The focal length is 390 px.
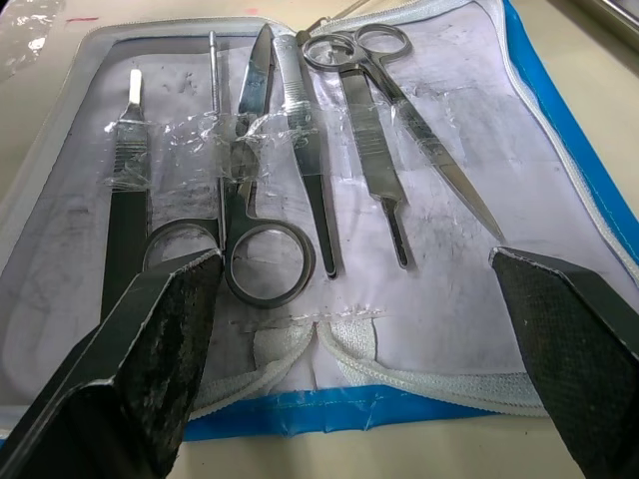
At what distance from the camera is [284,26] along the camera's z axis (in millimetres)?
164

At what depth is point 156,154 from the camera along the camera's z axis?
0.405 ft

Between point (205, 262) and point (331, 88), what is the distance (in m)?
0.08

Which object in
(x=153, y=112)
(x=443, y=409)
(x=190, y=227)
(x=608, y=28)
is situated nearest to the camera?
(x=443, y=409)

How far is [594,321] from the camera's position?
63 millimetres

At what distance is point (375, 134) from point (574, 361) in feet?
0.27

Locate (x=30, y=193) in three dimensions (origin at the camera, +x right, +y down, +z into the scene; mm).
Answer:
(-86, -13, 115)

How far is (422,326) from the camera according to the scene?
91 millimetres

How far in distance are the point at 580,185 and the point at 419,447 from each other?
8.5cm

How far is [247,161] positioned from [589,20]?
0.16 meters

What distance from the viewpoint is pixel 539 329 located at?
3.14 inches

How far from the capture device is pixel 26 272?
0.10m

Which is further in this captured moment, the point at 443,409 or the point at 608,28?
the point at 608,28

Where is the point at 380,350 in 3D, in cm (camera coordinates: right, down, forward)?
(1.4, 2.6, 8.9)

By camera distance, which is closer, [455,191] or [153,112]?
[455,191]

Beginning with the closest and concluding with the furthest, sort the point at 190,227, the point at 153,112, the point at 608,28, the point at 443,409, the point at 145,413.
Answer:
1. the point at 145,413
2. the point at 443,409
3. the point at 190,227
4. the point at 153,112
5. the point at 608,28

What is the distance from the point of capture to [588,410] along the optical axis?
0.07 metres

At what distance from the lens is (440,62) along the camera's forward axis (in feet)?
0.49

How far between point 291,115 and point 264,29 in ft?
0.19

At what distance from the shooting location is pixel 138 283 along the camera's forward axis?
0.07 meters

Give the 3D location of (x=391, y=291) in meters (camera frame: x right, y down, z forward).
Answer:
(0.018, 0.014, 0.097)

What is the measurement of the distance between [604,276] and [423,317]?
46 millimetres

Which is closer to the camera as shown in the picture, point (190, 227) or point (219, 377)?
point (219, 377)
